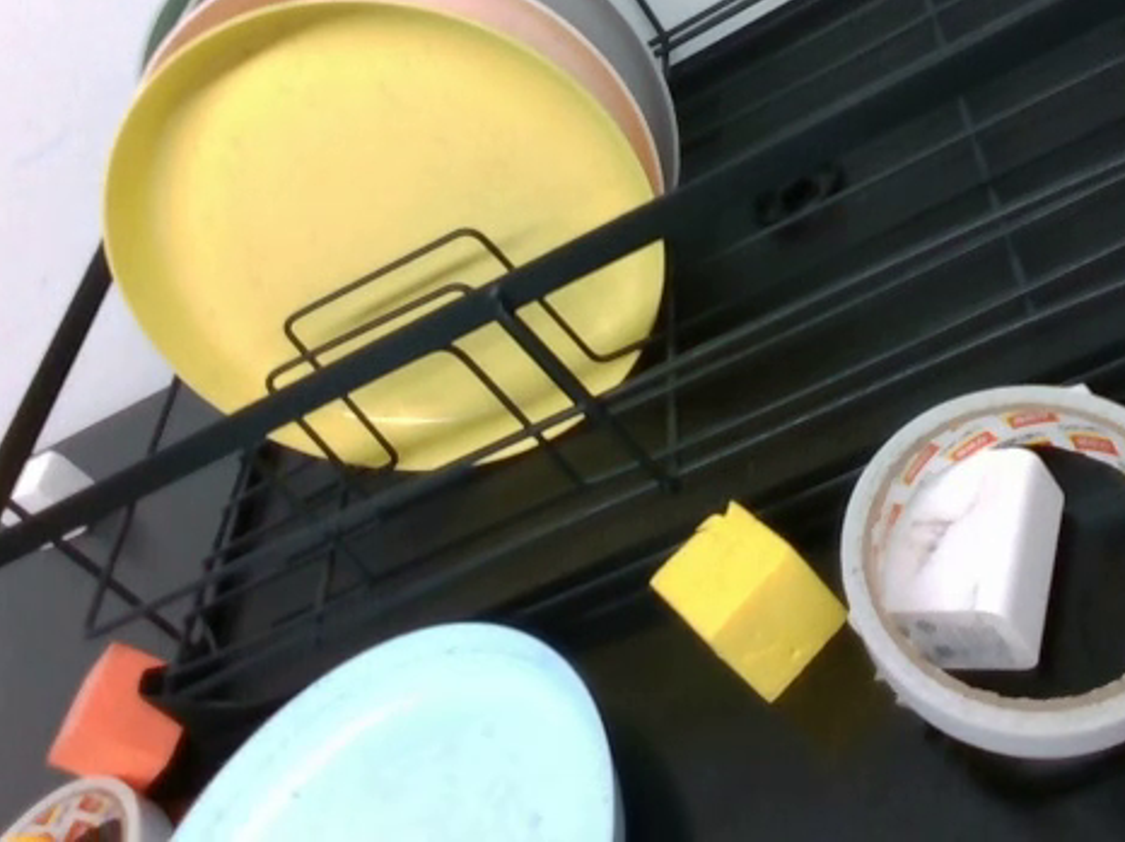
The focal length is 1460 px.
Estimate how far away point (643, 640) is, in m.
0.468
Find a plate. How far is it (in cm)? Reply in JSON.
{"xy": [319, 141], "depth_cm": 50.1}
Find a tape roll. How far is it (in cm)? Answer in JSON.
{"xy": [1007, 418], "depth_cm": 40.3}
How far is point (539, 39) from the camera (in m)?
0.477
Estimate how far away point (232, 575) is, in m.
0.601
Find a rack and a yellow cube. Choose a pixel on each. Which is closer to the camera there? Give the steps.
Rack: at (974, 165), depth ~ 54.4 cm
Yellow cube: at (732, 582), depth ~ 41.9 cm
Comparison: 41.9 < 54.4
Closer to the camera: yellow cube
